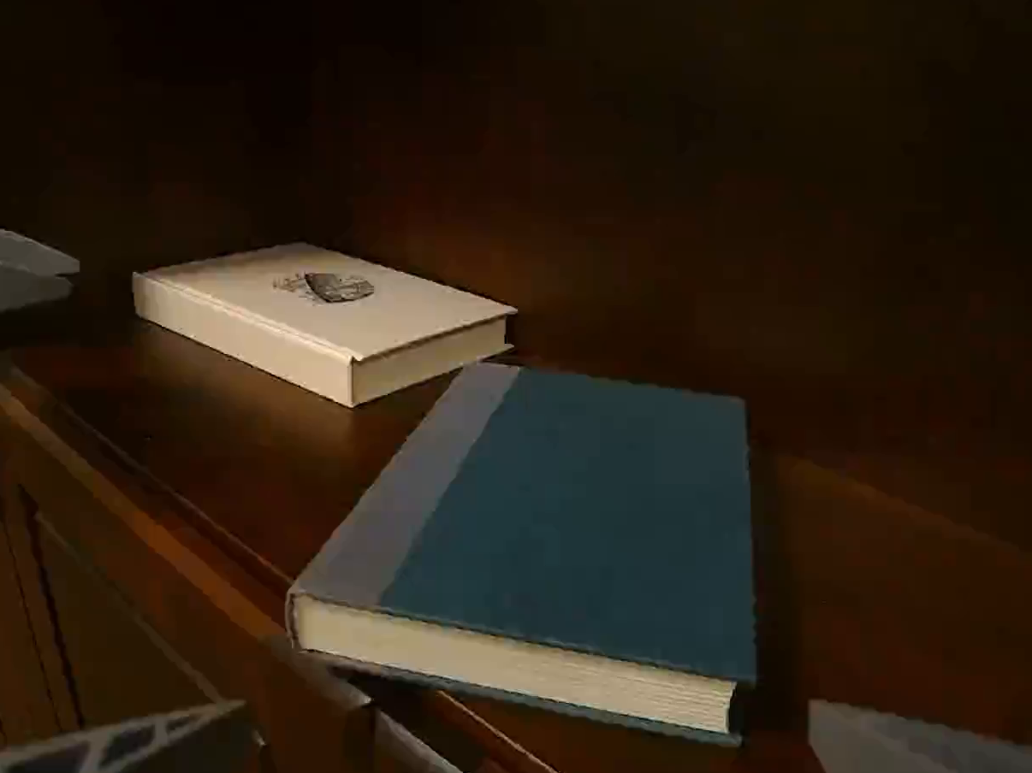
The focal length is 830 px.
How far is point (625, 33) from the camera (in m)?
0.466
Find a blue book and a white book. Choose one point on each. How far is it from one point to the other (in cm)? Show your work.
Blue book: pixel (548, 547), depth ~ 32.0 cm
White book: pixel (351, 329), depth ~ 52.2 cm
Offset in the image plane ~ 17.3 cm
Depth offset = 52.2 - 32.0 = 20.2 cm
Total distance = sqrt(offset in the image plane**2 + depth offset**2) = sqrt(17.3**2 + 20.2**2) = 26.6 cm
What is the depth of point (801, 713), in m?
0.295
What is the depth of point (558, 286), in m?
0.563
